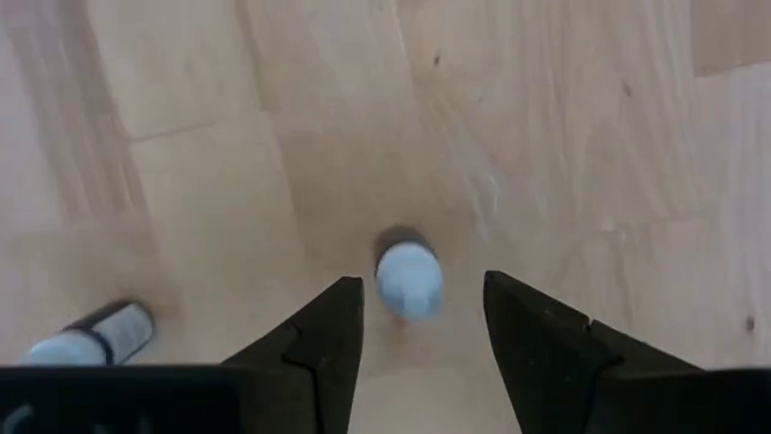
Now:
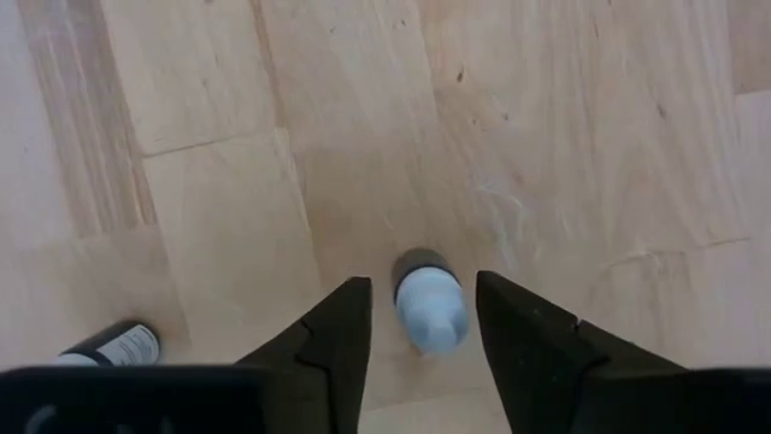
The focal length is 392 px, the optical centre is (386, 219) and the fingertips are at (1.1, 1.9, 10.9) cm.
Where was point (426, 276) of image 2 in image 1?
[405, 252]
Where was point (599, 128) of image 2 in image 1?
[569, 108]
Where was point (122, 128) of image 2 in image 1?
[107, 114]
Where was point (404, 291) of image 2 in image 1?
[383, 266]
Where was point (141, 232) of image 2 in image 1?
[130, 214]
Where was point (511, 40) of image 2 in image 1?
[485, 25]
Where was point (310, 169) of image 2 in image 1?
[293, 151]
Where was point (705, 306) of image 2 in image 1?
[668, 278]
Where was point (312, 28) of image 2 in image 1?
[293, 13]
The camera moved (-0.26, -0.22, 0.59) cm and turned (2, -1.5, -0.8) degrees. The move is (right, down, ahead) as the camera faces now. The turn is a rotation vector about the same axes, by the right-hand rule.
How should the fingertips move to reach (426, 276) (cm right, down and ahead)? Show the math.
Match in image 1: (405, 252)
Lens distortion: small
Corrected for the turn = (405, 252) rotated by (-2, 1.5, 0.8) degrees = (415, 266)
Disparity in x = 415 - 426 = -11 px
Pixels from centre = 415 - 386 = 29 px
Depth = (focal length * move right - pixels from centre * move ahead) / disparity = (392 * (-0.26) - 29 * 0.59) / (-11) = (-101.92 - 17.11) / (-11) = -119.03 / (-11) = 10.8 cm
Right of the camera = (x - centre x) * depth / focal length = (426 - 386) * 10.8 / 392 = 1.1 cm
Down from the camera = (y - centre y) * depth / focal length = (276 - 219) * 10.8 / 392 = 1.6 cm
Offset = (right, down, depth) - fingertips = (1.1, 1.6, 10.8) - (1.1, 1.9, 10.9) = (0.0, -0.3, -0.1) cm
If I closed now, would that point be between the fingertips? yes
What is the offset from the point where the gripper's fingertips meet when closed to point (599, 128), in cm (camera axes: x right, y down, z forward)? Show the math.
Match in image 1: (569, 108)
Lens distortion: small
Corrected for the turn = (569, 108) rotated by (-2, 1.5, 0.8) degrees = (581, 124)
Disparity in x = 581 - 599 = -18 px
Pixels from centre = 581 - 386 = 195 px
Depth = (focal length * move right - pixels from centre * move ahead) / disparity = (392 * (-0.26) - 195 * 0.59) / (-18) = (-101.92 - 115.05) / (-18) = -216.97 / (-18) = 12.1 cm
Right of the camera = (x - centre x) * depth / focal length = (599 - 386) * 12.1 / 392 = 6.6 cm
Down from the camera = (y - centre y) * depth / focal length = (128 - 219) * 12.1 / 392 = -2.8 cm
Offset = (right, down, depth) - fingertips = (6.6, -2.8, 12.1) - (1.1, 1.9, 10.9) = (5.5, -4.7, 1.2) cm
If I closed now, would that point be between the fingertips? no
